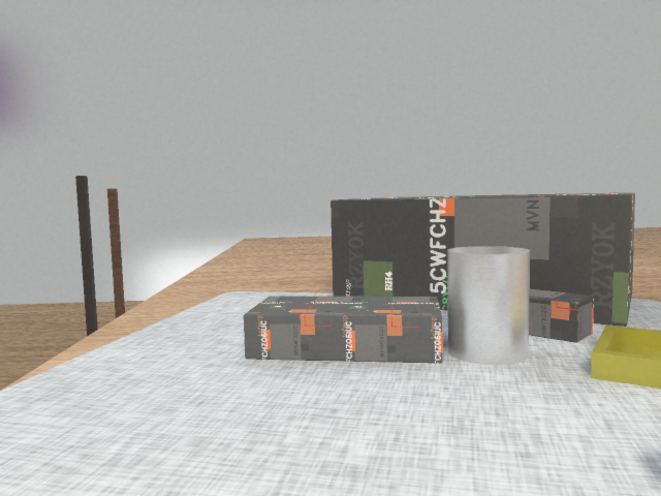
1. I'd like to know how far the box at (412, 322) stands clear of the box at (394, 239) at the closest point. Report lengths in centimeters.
8.2 cm
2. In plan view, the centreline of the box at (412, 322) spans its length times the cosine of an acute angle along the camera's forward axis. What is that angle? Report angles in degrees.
81°
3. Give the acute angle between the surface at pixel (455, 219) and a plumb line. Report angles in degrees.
0°
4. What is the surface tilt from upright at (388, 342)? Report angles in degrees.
0°
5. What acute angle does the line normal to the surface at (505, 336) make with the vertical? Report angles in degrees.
90°
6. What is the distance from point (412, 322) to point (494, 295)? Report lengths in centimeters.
4.8 cm
